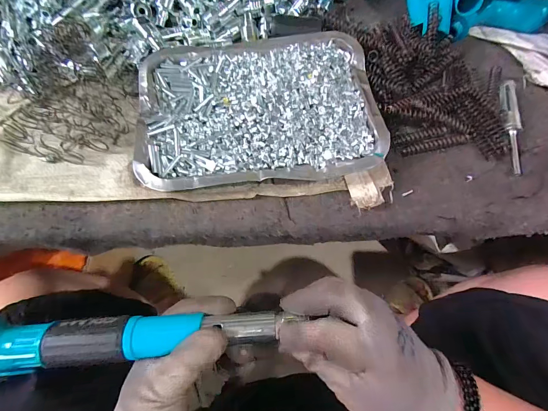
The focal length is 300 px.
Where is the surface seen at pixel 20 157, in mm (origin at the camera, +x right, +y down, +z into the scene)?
(-263, -50, 313)

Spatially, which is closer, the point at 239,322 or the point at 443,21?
the point at 239,322

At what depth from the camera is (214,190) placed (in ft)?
1.005

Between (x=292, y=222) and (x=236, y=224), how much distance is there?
5.6cm

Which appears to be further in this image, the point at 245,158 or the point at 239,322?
the point at 245,158

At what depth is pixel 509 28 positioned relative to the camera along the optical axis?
411 millimetres

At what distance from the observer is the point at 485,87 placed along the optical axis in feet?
1.203

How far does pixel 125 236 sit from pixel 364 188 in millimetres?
241

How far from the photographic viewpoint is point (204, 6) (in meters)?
0.372

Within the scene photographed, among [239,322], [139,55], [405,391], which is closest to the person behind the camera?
[405,391]

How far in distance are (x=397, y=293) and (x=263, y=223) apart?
2.039 ft

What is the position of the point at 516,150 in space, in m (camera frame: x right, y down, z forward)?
(0.263, -0.059, 0.327)

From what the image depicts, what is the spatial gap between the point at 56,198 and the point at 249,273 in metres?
0.599

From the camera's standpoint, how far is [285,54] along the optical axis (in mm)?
342

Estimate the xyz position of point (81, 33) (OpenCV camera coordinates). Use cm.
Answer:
(-22.2, -19.8, 34.7)

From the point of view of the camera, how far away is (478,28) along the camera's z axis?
1.389 ft

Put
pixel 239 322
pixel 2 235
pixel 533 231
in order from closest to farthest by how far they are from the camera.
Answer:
pixel 239 322 < pixel 2 235 < pixel 533 231

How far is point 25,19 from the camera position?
37.0 centimetres

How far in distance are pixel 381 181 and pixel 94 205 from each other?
28.7cm

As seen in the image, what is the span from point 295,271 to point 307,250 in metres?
0.068

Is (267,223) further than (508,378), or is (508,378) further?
(508,378)

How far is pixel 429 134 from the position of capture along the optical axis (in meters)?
0.335

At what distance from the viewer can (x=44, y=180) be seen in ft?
0.996
